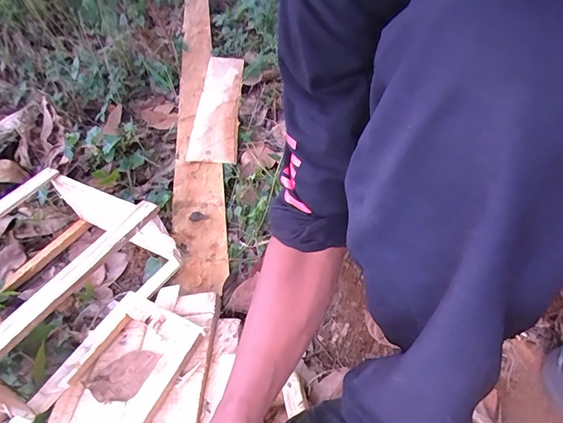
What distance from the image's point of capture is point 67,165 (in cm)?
93.3

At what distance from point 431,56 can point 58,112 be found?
119.9 centimetres

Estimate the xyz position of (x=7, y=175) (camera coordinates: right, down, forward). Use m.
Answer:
(-0.698, -0.092, 0.981)

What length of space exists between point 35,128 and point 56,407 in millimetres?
801

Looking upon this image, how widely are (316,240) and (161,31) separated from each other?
58.63 inches

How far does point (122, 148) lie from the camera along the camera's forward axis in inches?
38.18

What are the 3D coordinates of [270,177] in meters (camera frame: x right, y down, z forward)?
(-0.024, -0.073, 0.837)

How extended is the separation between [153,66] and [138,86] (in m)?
0.115

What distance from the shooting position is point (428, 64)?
16.6 centimetres

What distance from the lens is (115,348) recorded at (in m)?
0.580

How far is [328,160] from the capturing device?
0.319 m

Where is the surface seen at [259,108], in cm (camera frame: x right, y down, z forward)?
(-6.6, -30.0, 112.3)

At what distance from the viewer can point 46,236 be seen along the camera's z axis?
80.4 centimetres

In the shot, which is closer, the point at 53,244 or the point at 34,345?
the point at 34,345

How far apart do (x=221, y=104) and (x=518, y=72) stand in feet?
3.383

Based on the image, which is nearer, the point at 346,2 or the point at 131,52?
the point at 346,2

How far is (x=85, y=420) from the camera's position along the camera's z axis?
512mm

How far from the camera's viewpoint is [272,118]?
110.3cm

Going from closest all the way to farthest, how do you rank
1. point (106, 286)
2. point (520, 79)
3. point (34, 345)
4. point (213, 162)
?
point (520, 79) → point (34, 345) → point (106, 286) → point (213, 162)

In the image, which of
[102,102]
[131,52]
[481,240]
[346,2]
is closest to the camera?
[481,240]

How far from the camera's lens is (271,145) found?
1.003m

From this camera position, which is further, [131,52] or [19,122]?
[131,52]

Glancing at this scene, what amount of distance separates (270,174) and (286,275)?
0.492 meters
